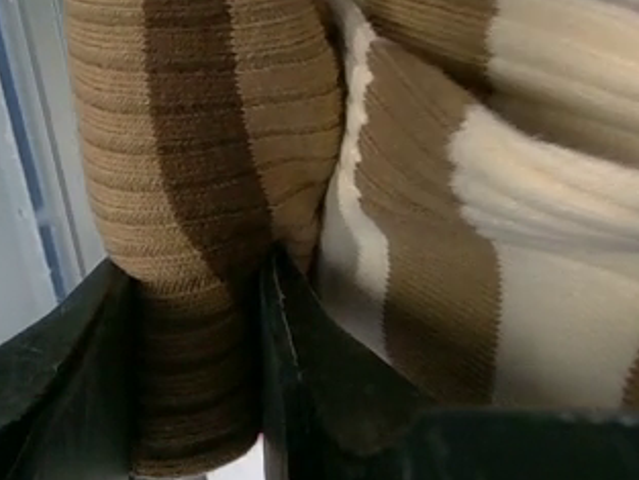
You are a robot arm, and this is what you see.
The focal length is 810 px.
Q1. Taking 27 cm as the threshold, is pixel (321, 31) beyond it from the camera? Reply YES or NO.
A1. NO.

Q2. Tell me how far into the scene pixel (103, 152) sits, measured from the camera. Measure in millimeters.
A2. Around 114 mm.

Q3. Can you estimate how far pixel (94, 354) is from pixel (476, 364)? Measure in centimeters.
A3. Around 5.4 cm.

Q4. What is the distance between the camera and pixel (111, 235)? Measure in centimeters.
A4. Around 12.3 cm.

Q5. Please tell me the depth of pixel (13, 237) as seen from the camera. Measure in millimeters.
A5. Around 313 mm.

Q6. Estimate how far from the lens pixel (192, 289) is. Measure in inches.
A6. Around 4.9 in.

